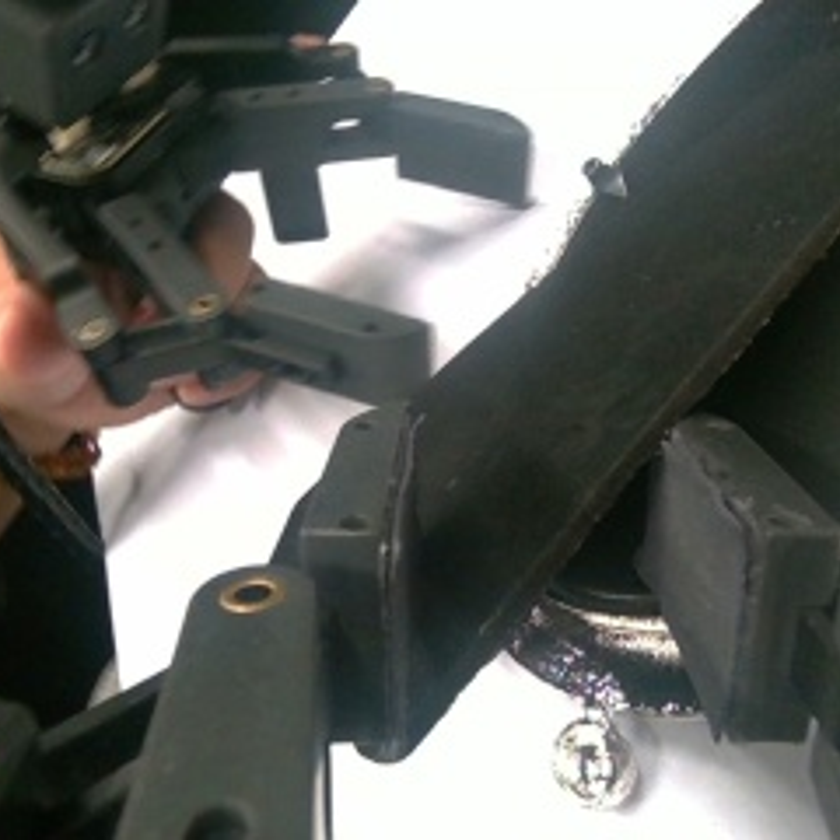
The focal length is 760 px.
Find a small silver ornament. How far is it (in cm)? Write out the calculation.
Position in the image: (596, 768)
Opposite edges: (563, 731), (627, 795)
Size in the image = sqrt((627 - 563)^2 + (795 - 731)^2) = 91 px
Physical size ≈ 1.4 cm
Depth = focal length * physical size / size in the image = 760 * 1.4 / 91 = 11.7 cm
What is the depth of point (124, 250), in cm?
17.5
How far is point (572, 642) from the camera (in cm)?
9.8
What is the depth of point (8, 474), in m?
0.26
